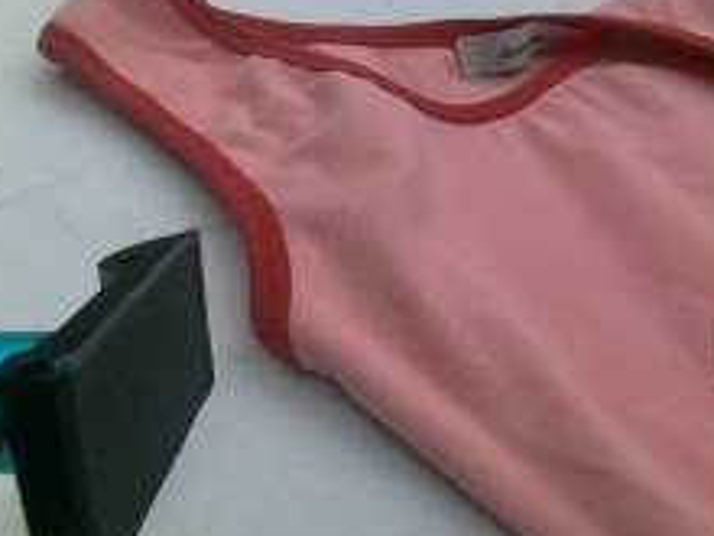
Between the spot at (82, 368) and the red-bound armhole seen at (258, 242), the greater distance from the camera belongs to the red-bound armhole seen at (258, 242).
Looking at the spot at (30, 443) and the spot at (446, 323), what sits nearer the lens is the spot at (30, 443).
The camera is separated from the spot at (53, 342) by 0.075 meters.
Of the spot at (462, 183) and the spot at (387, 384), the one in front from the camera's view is the spot at (387, 384).
